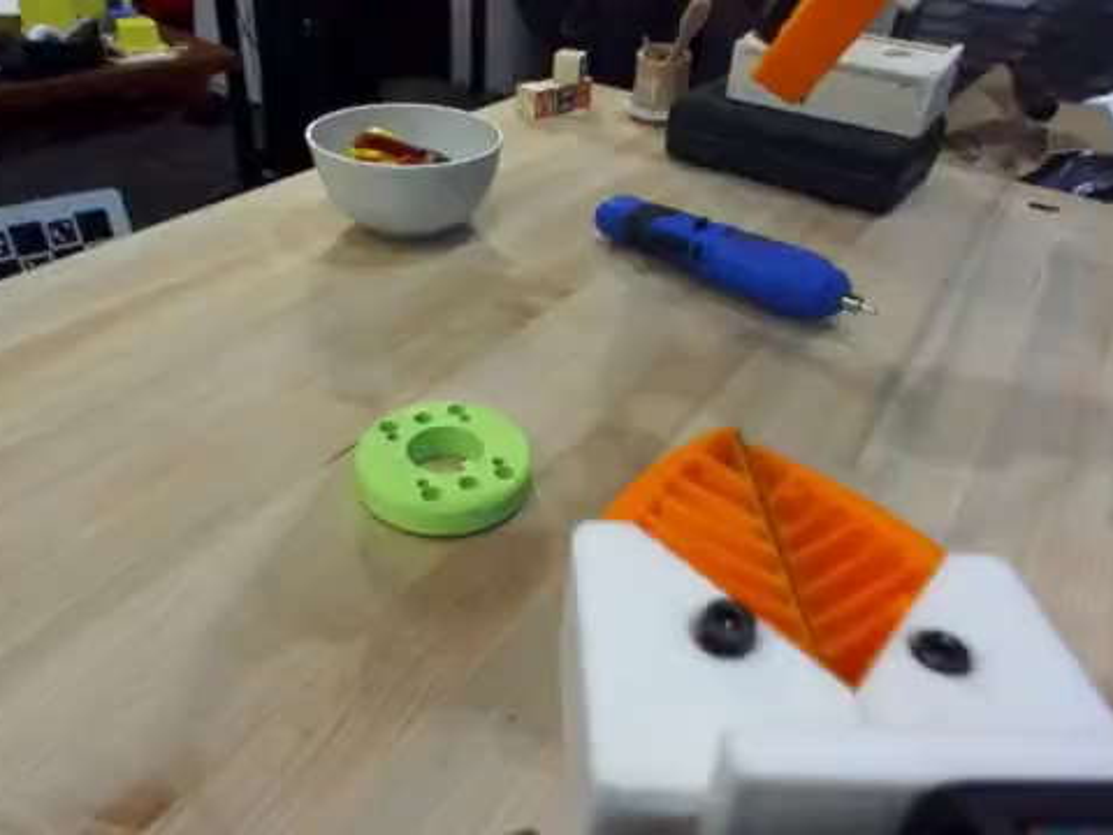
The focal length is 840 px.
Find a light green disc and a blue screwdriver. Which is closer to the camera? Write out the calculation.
Light green disc: pixel (444, 451), depth ≈ 44.5 cm
Blue screwdriver: pixel (750, 265), depth ≈ 58.9 cm
Comparison: 44.5 < 58.9
Closer to the camera: light green disc
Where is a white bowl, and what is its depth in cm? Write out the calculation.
Pixel: (409, 200)
Edges: (318, 170), (495, 170)
Apparent size = 495 - 318 = 177 px
Physical size ≈ 13.0 cm
Depth = focal length · physical size / apparent size = 840 · 13.0 / 177 = 61.7 cm
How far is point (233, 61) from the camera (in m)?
1.498
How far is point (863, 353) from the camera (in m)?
0.567
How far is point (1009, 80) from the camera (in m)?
1.225
